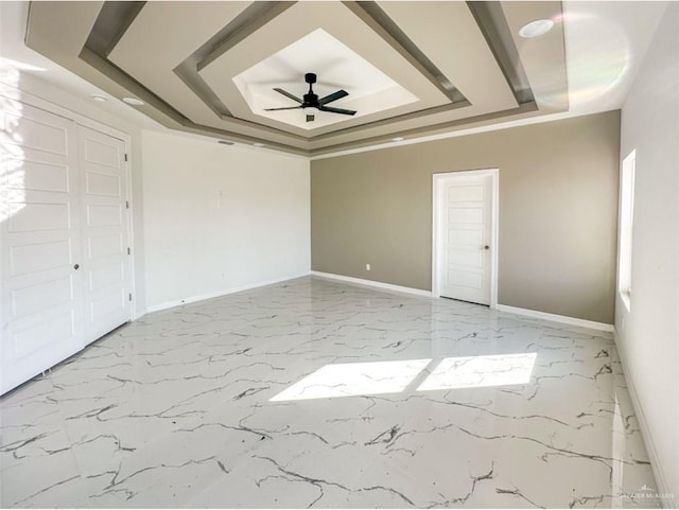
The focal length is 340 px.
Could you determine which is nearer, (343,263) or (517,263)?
(517,263)

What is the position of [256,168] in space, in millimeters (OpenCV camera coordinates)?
(-1575, -1646, 6375)

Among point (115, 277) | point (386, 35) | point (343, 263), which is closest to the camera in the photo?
point (386, 35)

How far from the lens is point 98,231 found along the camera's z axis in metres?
3.83

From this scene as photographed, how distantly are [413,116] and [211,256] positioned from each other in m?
3.88

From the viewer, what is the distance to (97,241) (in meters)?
3.81

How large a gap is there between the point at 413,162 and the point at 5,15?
196 inches

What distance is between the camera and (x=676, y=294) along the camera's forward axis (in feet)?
5.35

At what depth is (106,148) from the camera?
394 centimetres

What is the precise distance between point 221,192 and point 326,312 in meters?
2.78

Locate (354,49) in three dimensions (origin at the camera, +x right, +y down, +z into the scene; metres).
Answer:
(0.13, -1.71, 2.80)

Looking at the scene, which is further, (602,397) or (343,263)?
(343,263)

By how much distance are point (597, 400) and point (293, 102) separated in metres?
4.77

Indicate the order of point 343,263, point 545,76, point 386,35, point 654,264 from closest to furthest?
point 654,264 < point 386,35 < point 545,76 < point 343,263

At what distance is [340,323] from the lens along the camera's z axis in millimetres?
4473

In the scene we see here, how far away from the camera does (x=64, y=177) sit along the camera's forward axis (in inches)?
130

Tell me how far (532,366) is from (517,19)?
2847 mm

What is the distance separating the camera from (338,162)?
692 cm

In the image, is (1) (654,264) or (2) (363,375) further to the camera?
(2) (363,375)

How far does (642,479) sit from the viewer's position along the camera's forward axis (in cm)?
183

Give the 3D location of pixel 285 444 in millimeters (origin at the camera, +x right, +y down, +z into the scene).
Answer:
(-338, 1197, 2125)

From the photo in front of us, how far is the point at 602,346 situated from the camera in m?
3.60

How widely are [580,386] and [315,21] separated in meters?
3.51
